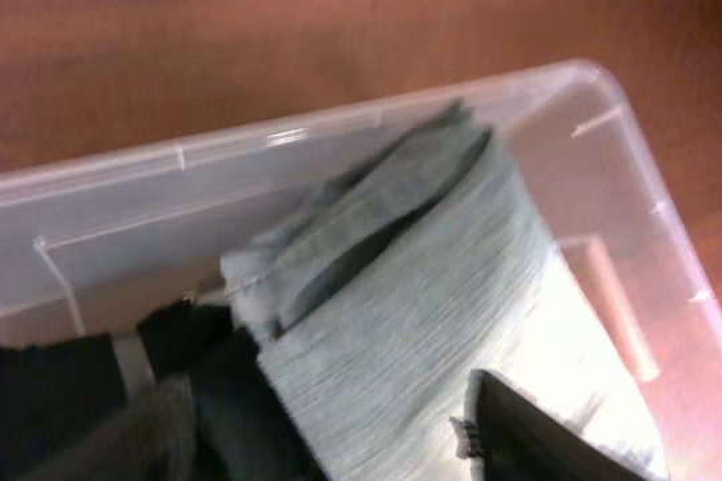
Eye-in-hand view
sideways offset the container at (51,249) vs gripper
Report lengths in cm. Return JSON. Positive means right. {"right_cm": -11.6}
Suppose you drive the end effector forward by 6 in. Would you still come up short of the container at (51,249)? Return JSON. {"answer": false}
